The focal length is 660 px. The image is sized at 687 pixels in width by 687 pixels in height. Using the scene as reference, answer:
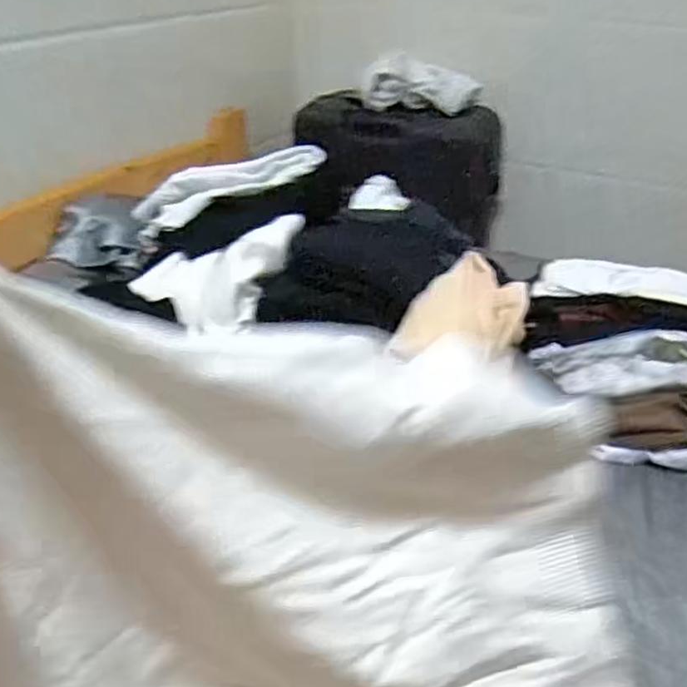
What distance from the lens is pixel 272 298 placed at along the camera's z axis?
1019 mm

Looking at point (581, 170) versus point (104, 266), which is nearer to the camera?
point (104, 266)

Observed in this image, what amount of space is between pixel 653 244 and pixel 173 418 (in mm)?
1615

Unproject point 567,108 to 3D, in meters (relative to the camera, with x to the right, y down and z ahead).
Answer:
(0.559, -0.575, 1.774)

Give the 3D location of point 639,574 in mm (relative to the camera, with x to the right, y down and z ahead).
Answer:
(324, 253, 705)

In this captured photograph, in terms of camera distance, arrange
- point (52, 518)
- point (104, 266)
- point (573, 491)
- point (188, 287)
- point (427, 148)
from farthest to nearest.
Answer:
point (427, 148)
point (104, 266)
point (188, 287)
point (573, 491)
point (52, 518)

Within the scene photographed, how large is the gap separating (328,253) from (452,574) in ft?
2.38

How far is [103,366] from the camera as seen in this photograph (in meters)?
0.36

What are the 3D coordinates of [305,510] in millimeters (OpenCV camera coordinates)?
(-25, 109, 420)

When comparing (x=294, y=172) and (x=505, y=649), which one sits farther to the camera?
(x=294, y=172)

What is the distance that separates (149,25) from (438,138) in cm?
76.2

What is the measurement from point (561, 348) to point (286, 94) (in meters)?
1.26

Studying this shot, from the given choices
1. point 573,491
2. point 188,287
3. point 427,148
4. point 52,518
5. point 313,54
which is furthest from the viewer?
point 313,54

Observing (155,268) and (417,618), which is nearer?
(417,618)

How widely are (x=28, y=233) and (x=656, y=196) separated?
55.52 inches

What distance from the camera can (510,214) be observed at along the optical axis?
6.322ft

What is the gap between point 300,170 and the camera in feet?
3.85

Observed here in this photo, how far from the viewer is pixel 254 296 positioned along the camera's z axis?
1.00 metres

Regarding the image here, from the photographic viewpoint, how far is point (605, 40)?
1659 millimetres

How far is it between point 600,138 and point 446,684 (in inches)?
63.14

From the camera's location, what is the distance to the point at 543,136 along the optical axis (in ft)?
5.98

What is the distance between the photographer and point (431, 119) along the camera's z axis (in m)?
1.66

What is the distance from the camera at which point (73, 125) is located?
1690 mm
